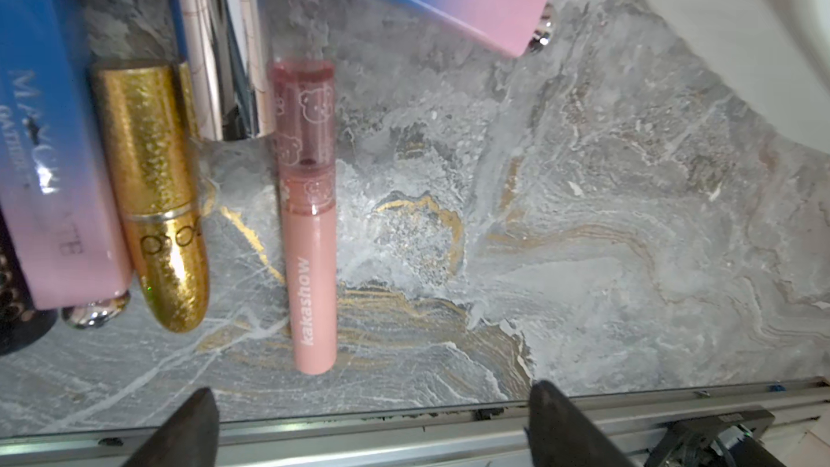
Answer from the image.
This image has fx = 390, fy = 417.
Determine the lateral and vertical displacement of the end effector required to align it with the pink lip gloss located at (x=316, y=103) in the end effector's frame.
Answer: 15 millimeters left and 58 millimeters up
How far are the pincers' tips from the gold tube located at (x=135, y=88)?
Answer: 89 millimeters
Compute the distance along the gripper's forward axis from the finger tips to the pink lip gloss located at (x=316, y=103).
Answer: 40 millimeters
